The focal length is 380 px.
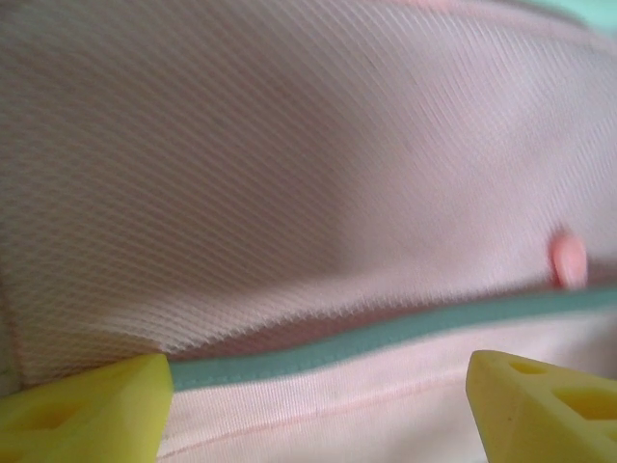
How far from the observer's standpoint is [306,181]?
9.1 centimetres

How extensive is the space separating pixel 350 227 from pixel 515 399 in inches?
2.06

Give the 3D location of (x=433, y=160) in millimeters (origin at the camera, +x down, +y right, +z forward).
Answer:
(-20, 34, 105)

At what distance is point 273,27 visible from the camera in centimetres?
7.7

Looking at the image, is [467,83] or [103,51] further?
[467,83]

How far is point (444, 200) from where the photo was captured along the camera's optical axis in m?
0.111

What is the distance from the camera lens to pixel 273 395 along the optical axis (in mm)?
102

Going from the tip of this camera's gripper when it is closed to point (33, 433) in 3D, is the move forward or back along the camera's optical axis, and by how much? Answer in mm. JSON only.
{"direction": "back", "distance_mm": 34}

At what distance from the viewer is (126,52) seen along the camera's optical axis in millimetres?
70

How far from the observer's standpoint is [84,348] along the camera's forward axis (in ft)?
0.261

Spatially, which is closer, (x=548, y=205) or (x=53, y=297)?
(x=53, y=297)

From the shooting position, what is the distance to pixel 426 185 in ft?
0.349

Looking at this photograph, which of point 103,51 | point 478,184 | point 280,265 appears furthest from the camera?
point 478,184

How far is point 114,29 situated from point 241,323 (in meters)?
0.068

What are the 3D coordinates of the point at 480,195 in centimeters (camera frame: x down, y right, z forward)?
(-1.1, 5.2, 11.6)

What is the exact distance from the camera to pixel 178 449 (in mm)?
97

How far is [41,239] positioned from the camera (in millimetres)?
72

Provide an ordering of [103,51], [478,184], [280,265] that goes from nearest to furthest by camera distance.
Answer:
[103,51] < [280,265] < [478,184]

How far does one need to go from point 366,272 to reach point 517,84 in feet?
0.232

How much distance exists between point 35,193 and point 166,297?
0.106ft

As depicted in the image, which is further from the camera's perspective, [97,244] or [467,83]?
[467,83]

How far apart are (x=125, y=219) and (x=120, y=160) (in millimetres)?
12

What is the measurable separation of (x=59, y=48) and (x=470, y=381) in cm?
11.3

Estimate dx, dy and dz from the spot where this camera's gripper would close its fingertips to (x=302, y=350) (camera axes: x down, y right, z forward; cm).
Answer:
(-0.2, -0.4, 0.9)

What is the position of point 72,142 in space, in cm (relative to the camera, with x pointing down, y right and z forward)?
(-1.7, -4.6, 7.1)

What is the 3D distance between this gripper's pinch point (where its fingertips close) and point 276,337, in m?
0.014

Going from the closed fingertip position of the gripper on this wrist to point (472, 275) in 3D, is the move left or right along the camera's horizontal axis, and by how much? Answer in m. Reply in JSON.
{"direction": "right", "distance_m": 0.052}
